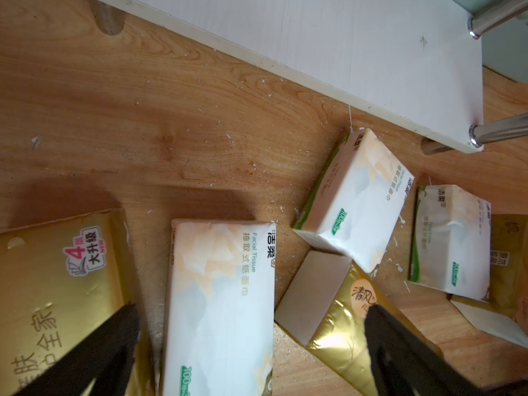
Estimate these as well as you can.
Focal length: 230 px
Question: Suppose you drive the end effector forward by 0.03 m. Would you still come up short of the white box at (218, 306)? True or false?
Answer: True.

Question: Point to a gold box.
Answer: (24, 288)

